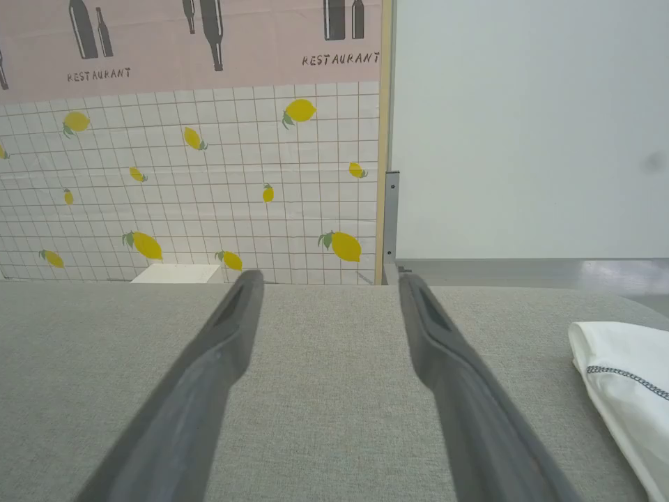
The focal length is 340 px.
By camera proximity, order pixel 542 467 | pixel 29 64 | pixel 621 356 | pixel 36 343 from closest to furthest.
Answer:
pixel 542 467, pixel 621 356, pixel 36 343, pixel 29 64

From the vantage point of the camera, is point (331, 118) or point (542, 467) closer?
point (542, 467)

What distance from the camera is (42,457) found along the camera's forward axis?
0.748 ft

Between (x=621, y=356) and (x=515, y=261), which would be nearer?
(x=621, y=356)

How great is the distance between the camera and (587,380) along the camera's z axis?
27.0 centimetres

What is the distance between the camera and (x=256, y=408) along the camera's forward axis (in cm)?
26.7

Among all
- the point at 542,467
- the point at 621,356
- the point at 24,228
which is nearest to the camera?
the point at 542,467

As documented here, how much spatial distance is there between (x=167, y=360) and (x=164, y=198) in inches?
29.23

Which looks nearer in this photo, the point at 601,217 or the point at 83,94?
the point at 83,94

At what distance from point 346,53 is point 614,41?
2.279 ft

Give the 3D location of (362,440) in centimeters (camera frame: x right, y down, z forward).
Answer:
(1.9, 13.4, 24.3)

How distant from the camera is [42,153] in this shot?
0.91 meters

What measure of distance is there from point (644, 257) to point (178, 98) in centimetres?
144.6

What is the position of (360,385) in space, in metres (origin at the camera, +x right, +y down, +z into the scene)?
(0.022, 0.113, 0.289)

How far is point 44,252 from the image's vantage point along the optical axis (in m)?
1.05

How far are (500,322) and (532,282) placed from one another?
926 millimetres

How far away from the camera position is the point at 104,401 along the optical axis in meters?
0.27

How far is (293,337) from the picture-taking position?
1.146 feet

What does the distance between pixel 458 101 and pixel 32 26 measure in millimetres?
1105

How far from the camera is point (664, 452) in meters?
0.20

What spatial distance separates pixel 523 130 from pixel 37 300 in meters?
1.14

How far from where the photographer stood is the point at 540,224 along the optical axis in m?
1.08

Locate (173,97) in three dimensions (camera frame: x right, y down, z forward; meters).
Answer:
(-0.400, -0.382, 0.829)
